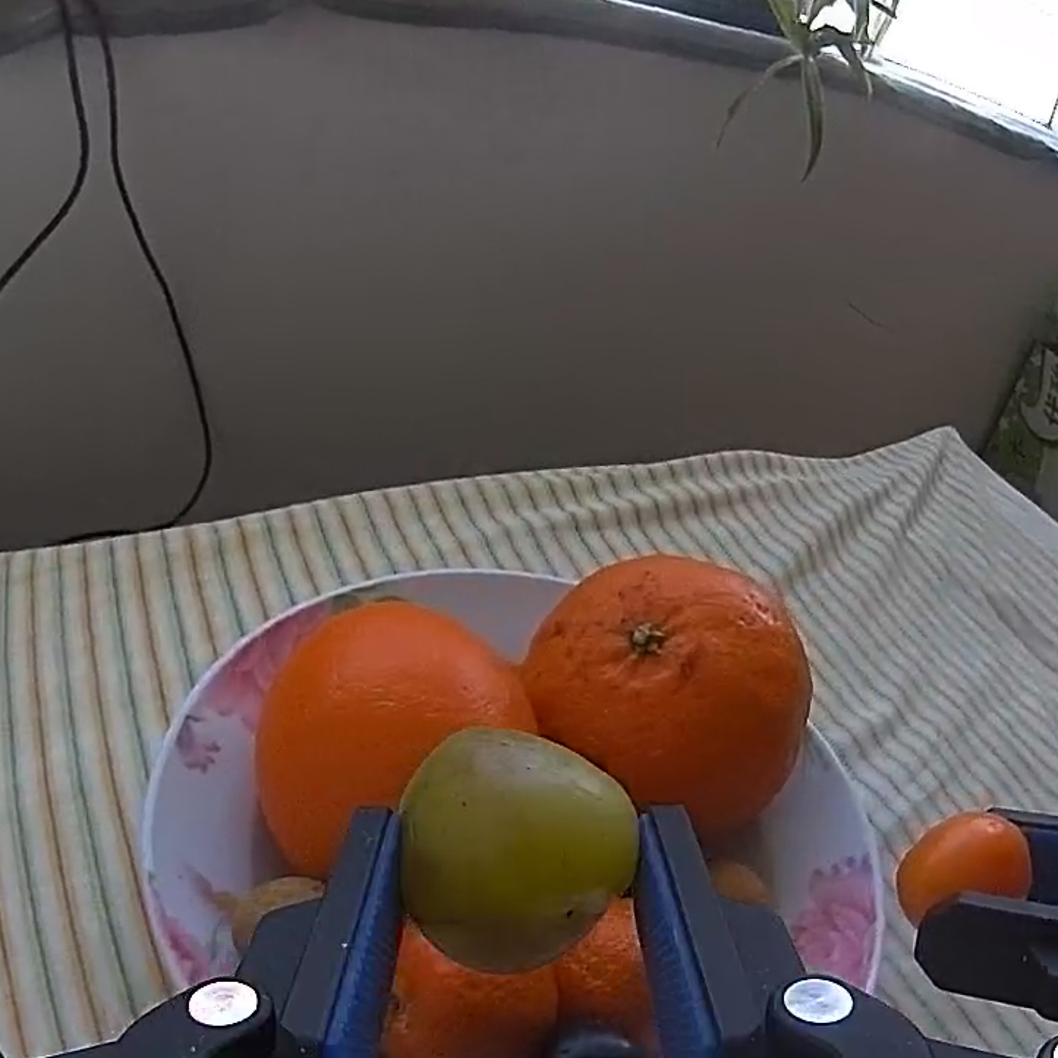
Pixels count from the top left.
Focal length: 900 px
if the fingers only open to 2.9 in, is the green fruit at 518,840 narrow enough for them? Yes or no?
Yes
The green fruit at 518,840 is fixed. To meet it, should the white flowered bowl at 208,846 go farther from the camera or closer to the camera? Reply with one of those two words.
Closer
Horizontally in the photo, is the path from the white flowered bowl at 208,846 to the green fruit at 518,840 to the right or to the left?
Right
